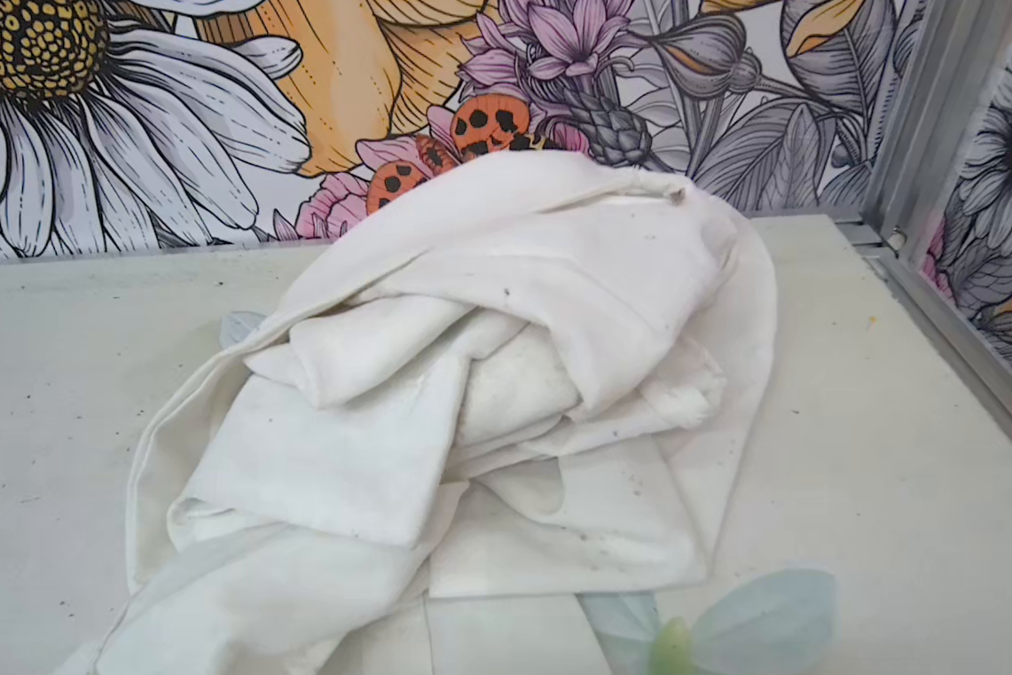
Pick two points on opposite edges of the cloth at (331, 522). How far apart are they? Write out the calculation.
Physical span ≈ 21.4 cm
Edges: (128, 492), (703, 577)
Span in pixels = √((703 − 128)² + (577 − 492)²) = 581 px
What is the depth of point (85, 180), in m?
0.422
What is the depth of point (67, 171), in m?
0.417
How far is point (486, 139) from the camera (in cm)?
41.3
